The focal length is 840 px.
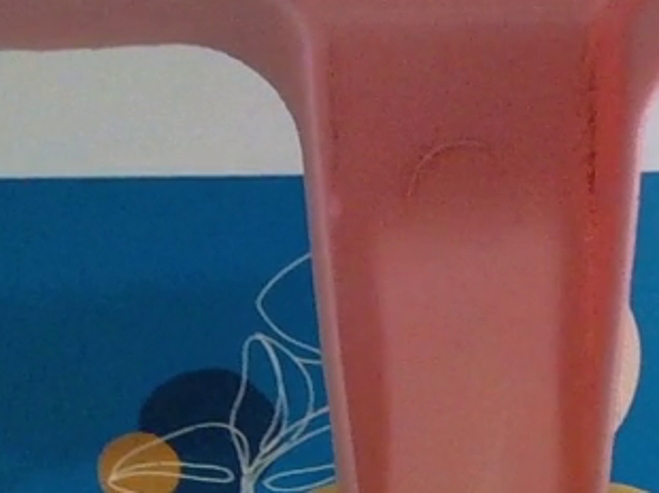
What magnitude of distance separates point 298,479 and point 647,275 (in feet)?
1.116

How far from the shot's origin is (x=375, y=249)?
6.8 cm

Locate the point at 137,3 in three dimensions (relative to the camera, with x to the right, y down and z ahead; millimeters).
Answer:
(-14, -18, 63)

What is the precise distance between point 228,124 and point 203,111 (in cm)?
2.1

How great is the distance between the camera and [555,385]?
0.071 metres

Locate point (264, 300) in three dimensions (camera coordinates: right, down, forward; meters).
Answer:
(-0.049, 0.043, 0.681)

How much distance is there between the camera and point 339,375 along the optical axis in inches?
2.76

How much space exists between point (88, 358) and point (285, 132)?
228 mm

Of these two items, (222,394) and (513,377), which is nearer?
(513,377)

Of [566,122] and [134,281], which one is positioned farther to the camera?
[134,281]

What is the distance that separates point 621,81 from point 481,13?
0.040 ft

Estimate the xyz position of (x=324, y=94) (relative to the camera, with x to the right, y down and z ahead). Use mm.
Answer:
(0, -12, 64)

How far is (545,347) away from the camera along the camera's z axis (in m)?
0.070

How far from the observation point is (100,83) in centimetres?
65.8

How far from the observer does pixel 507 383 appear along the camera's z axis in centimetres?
7.1

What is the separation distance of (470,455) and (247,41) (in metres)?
0.040

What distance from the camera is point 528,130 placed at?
6.5 centimetres

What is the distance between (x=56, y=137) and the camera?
0.659 meters

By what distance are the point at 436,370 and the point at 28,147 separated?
0.636 meters

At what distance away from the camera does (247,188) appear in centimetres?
67.3

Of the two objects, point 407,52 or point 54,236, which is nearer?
point 407,52
